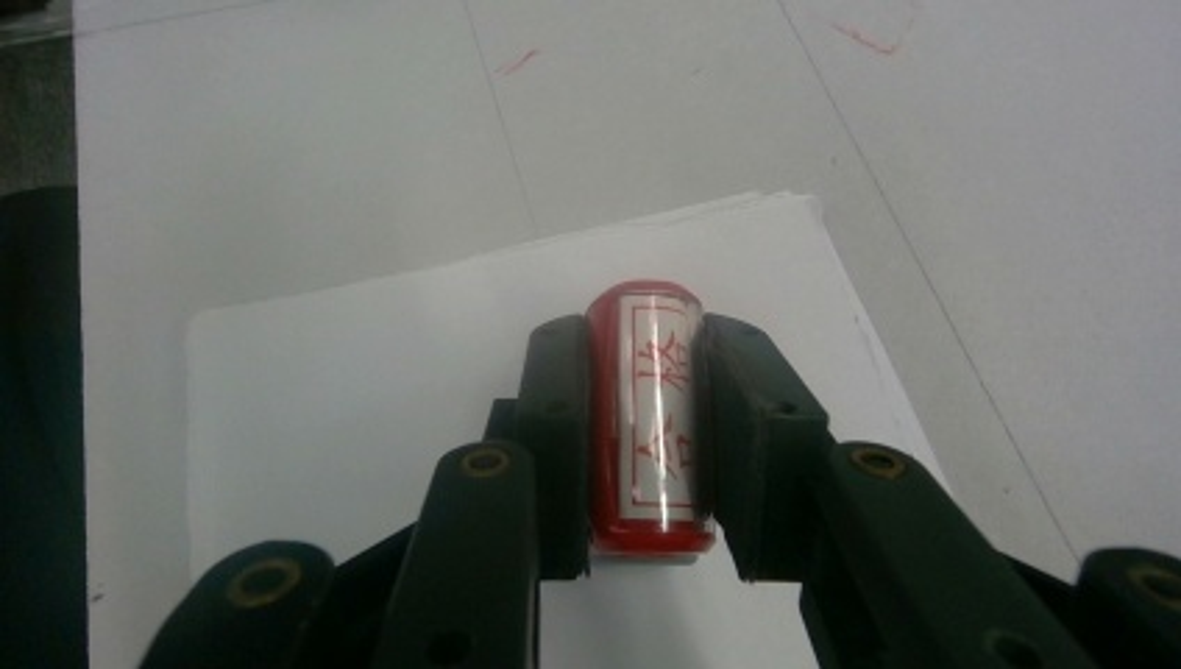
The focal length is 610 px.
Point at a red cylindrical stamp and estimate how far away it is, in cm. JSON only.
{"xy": [650, 522], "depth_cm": 8.6}
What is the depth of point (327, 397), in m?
0.133
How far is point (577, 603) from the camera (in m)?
0.121
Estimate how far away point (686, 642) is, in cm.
12.0
